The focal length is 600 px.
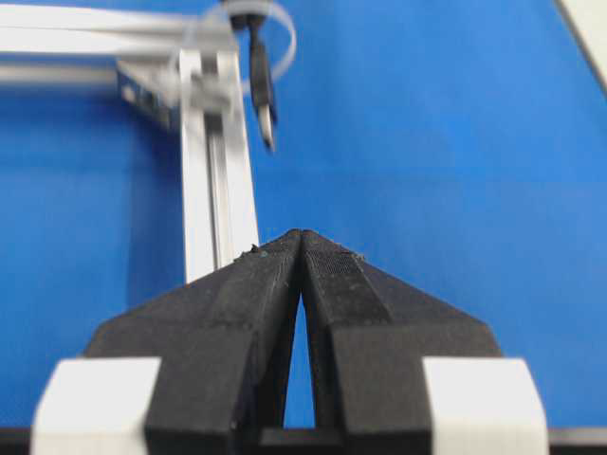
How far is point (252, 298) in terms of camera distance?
9.2 centimetres

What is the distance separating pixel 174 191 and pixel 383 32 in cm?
19.0

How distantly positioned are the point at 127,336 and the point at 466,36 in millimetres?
381

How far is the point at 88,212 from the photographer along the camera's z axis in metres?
0.27

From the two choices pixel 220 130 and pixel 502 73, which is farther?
pixel 502 73

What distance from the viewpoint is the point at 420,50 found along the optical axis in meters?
0.38

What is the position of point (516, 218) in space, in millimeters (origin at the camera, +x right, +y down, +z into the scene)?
(115, -3, 309)

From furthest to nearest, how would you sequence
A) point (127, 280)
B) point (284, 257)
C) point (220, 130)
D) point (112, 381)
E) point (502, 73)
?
point (502, 73) → point (220, 130) → point (127, 280) → point (284, 257) → point (112, 381)

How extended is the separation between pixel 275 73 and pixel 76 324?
176 millimetres

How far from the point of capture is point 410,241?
0.29m

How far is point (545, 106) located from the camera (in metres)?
0.37

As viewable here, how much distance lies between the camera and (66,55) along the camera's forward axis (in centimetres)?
28.7

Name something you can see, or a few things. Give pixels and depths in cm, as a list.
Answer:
- plug [263,85]: 23.6 cm

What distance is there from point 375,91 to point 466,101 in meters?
0.06

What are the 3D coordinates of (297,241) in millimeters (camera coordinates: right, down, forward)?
(1, 4, 147)

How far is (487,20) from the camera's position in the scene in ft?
1.38

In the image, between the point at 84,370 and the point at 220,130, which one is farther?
the point at 220,130

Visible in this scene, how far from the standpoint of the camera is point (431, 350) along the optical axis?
71 millimetres
